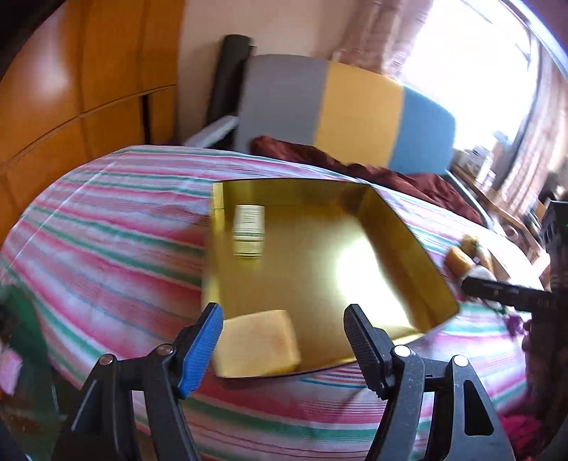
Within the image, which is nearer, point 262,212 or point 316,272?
point 316,272

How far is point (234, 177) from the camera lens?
0.431 meters

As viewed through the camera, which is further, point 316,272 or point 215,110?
point 215,110

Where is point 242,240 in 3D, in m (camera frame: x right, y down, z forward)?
(-0.049, -0.009, 0.265)

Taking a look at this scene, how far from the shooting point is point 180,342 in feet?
0.251

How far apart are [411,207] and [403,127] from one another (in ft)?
2.168

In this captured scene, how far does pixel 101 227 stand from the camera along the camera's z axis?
0.940ft

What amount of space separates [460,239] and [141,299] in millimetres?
658

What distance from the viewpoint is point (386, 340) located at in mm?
77

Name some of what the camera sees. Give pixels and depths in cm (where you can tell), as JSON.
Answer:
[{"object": "gold tray", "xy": [398, 226], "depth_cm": 31.2}, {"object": "green glass side table", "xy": [21, 333]}, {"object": "small green-and-white box", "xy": [248, 228], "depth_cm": 27.5}, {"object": "yellow sponge", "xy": [257, 342], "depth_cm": 16.8}, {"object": "stuffed toy", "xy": [468, 259], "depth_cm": 30.2}, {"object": "dark red cloth", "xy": [355, 166], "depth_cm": 54.1}]

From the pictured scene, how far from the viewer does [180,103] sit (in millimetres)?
1075

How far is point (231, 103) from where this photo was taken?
0.915m

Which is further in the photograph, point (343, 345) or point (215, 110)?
point (215, 110)

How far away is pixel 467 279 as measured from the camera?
28.6cm

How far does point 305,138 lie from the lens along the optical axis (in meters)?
0.926

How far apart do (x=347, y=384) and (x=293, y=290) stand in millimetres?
128

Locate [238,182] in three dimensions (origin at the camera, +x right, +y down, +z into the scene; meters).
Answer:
(-0.069, -0.103, 0.324)
